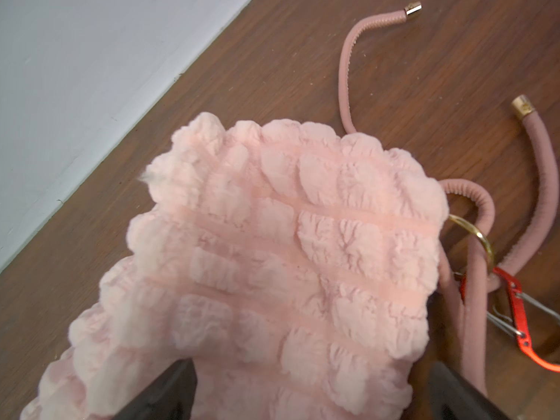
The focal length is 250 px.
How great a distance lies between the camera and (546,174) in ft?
0.358

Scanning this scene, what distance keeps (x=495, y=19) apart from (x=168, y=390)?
25.8cm

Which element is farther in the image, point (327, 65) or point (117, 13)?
point (117, 13)

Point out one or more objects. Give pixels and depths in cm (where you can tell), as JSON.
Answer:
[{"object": "bag", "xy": [281, 233], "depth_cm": 11.0}, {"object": "gold ring", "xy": [475, 236]}]

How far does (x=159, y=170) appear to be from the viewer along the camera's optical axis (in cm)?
11.3

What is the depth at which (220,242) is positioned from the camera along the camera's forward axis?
0.109m

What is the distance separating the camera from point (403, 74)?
0.560 ft

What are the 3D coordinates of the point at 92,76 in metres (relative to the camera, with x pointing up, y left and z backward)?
(0.149, 0.220, -0.327)

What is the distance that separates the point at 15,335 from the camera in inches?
9.73

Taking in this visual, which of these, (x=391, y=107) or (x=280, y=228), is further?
(x=391, y=107)

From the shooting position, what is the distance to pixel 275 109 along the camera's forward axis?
21.6cm

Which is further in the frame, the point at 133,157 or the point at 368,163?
the point at 133,157

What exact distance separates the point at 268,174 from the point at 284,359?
7.2 cm

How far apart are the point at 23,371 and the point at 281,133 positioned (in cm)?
27.7

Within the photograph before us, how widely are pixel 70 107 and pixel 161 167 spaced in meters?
0.311

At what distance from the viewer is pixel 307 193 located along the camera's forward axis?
0.356ft

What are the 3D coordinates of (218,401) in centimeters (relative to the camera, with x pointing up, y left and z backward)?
(-6.7, 2.2, -9.6)

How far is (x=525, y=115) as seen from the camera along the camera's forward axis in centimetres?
12.1
